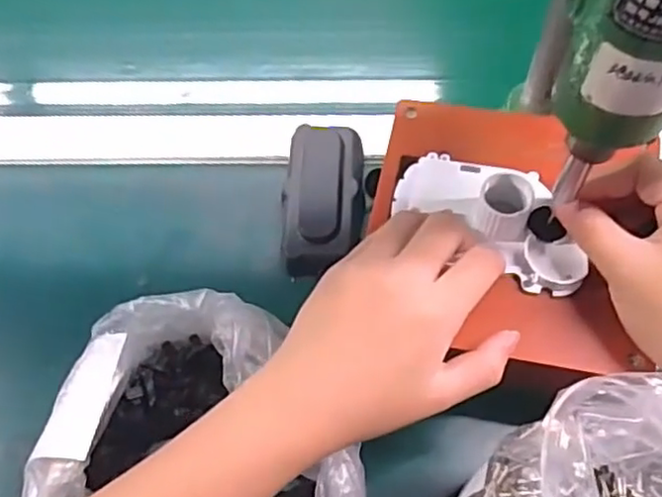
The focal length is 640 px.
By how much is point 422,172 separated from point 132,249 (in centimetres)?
20.7

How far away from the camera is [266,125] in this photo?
0.623 m

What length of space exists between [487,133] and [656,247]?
0.125 meters

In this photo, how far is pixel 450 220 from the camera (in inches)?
11.83

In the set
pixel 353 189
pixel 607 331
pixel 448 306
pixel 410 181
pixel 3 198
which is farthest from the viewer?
pixel 3 198

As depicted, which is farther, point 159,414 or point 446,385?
point 159,414

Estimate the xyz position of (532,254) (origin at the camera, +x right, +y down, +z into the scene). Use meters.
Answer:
(0.105, 0.004, 0.331)

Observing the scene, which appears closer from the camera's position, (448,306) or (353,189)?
(448,306)

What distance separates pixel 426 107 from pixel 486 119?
0.116ft

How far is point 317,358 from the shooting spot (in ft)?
0.887

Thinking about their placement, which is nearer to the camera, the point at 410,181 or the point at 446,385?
the point at 446,385

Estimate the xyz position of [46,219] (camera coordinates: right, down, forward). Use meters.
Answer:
(-0.200, -0.020, 0.460)

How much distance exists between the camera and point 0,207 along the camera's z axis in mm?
466

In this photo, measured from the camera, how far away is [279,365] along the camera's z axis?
0.277 metres

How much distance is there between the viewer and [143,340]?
381 millimetres

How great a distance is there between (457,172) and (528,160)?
0.041 meters

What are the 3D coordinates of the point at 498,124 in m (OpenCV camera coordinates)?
(0.098, -0.072, 0.379)

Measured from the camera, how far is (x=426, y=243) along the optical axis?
0.952 feet

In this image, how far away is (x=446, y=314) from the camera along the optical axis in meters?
0.278

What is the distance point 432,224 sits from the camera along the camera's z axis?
29.7 cm

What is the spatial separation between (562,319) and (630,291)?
37mm

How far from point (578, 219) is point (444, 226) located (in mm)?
69

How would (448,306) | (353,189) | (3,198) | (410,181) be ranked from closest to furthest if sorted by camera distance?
1. (448,306)
2. (410,181)
3. (353,189)
4. (3,198)
